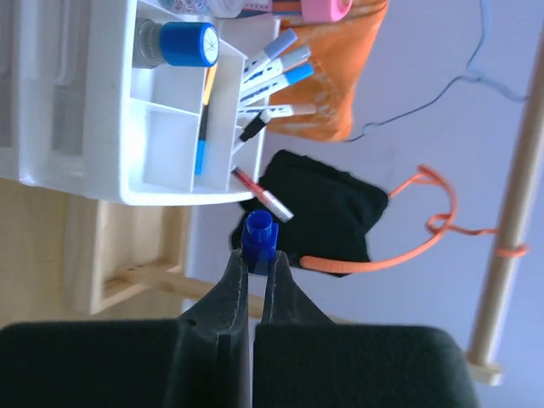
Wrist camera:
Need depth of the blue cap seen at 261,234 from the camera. The blue cap seen at 261,234 sits about 0.123 m away.
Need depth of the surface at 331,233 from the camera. The surface at 331,233 sits about 0.374 m away.
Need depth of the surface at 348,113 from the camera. The surface at 348,113 sits about 0.523 m away.
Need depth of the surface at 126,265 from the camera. The surface at 126,265 sits about 0.568 m away.
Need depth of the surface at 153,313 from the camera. The surface at 153,313 sits about 0.721 m away.
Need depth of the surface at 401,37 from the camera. The surface at 401,37 sits about 0.627 m away.
